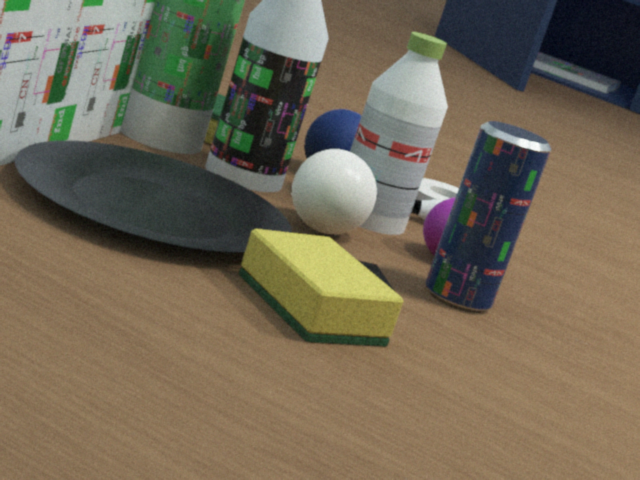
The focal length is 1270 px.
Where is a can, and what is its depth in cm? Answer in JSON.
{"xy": [487, 216], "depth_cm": 90.1}
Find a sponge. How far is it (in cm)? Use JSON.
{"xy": [320, 289], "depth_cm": 77.1}
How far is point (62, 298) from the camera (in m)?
0.73
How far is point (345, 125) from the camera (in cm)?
112.6
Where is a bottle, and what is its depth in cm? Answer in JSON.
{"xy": [401, 131], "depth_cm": 102.4}
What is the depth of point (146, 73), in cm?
107.3
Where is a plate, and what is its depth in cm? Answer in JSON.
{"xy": [148, 194], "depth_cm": 94.4}
